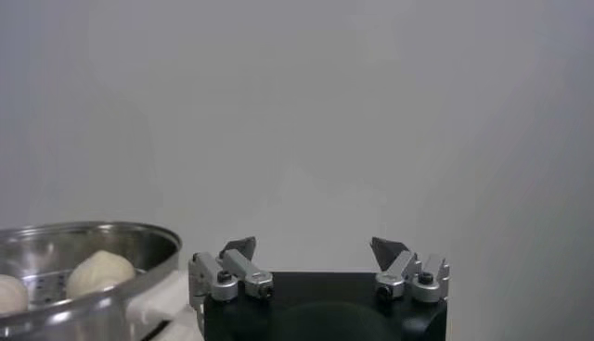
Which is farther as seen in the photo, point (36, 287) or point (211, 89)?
point (211, 89)

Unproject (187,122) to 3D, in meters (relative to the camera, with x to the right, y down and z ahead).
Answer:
(-0.231, -0.100, 0.616)

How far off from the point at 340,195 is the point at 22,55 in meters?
0.75

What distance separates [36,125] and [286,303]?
31.67 inches

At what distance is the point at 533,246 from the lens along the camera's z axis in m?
0.50

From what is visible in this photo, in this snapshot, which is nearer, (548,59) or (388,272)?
(388,272)

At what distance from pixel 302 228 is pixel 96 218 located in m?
0.46

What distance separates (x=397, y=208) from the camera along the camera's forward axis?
54.4 centimetres

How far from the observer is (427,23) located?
0.52 metres

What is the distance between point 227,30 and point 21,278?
524mm

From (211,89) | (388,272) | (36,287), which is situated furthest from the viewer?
(211,89)

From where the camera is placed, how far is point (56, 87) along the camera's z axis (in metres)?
0.66

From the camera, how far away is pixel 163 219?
2.107ft

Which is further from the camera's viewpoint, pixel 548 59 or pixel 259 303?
pixel 548 59

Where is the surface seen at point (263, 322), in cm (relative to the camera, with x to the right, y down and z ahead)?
(-1.6, 6.4, 12.8)

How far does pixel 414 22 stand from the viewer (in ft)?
1.72

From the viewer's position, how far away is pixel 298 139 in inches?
22.78

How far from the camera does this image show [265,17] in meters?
0.58

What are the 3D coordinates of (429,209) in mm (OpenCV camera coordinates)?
(227, 67, 533)

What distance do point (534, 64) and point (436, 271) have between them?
497 mm

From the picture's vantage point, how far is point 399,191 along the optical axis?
54.1 cm

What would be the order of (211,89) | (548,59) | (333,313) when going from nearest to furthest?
(333,313) → (548,59) → (211,89)

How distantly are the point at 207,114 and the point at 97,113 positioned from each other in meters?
0.25
